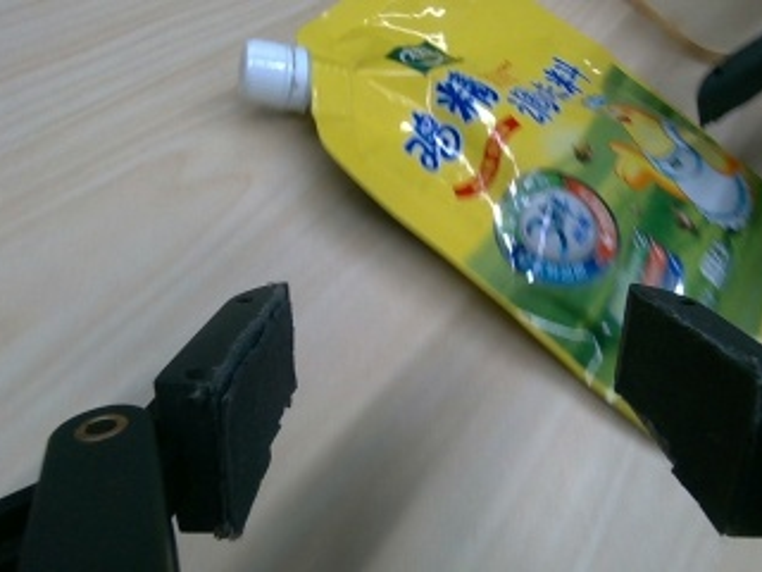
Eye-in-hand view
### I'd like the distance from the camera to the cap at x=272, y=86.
17.9 cm

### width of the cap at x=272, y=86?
2.2 cm

